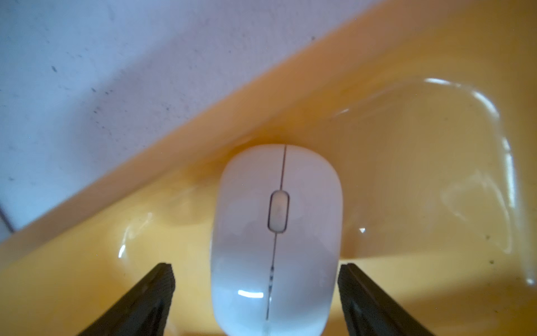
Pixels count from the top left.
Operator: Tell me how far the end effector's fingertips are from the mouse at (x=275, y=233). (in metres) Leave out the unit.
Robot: 0.029
